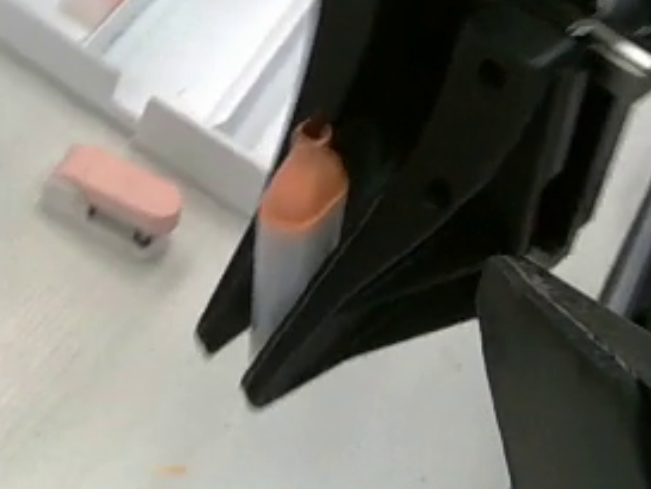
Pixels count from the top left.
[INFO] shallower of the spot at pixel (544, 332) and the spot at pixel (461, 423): spot at pixel (544, 332)
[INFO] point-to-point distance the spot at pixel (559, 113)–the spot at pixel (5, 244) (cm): 30.7
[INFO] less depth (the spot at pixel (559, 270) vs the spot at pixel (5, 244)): spot at pixel (5, 244)
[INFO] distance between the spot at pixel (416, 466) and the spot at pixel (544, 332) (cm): 36.6
